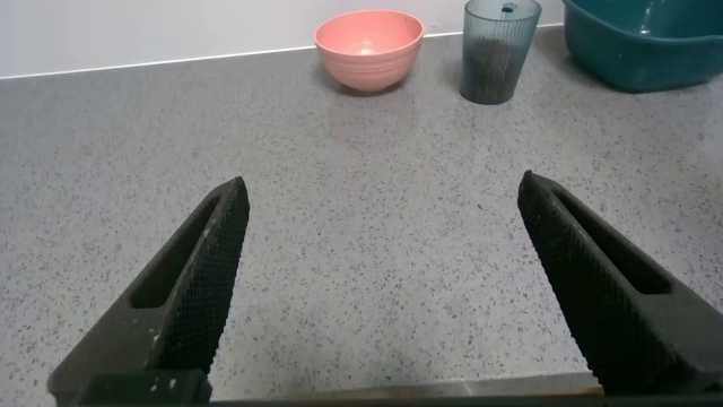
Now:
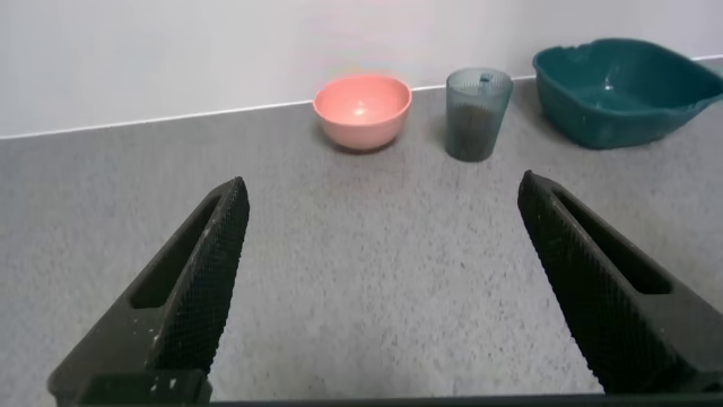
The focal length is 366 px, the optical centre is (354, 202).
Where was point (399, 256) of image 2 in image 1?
[405, 195]
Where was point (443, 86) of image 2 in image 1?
[458, 33]
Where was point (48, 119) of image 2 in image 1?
[29, 59]
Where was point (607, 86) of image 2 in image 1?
[643, 30]
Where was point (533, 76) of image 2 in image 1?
[561, 20]
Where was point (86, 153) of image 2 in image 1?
[69, 94]
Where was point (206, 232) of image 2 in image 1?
on the gripper
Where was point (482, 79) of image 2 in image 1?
[505, 9]
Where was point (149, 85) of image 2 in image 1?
[138, 22]
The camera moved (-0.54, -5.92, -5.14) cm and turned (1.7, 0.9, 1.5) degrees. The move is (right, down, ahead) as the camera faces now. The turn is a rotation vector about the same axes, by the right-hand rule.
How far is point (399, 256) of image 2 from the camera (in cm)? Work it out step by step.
Match in image 1: (405, 195)
Lens distortion: small
With the camera's turn undone = (405, 195) rotated by (-1.7, -0.9, -1.5) degrees = (399, 205)
Shift in y = 205 − 256 = -51 px
Pixels from centre = 205 − 202 = 3 px
Depth = (focal length × move down − pixels from centre × move ahead) ÷ shift = (366 × (-5.92) − 3 × (-5.14)) ÷ (-51) = (-2166.72 − (-15.42)) ÷ (-51) = -2151.3 ÷ (-51) = 42.2 cm
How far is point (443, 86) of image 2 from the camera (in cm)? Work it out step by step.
Match in image 1: (458, 33)
Lens distortion: small
With the camera's turn undone = (458, 33) rotated by (-1.7, -0.9, -1.5) degrees = (446, 44)
Shift in y = 44 − 86 = -42 px
Pixels from centre = 44 − 202 = -158 px
Depth = (focal length × move down − pixels from centre × move ahead) ÷ shift = (366 × (-5.92) − (-158) × (-5.14)) ÷ (-42) = (-2166.72 − 812.12) ÷ (-42) = -2978.84 ÷ (-42) = 70.9 cm
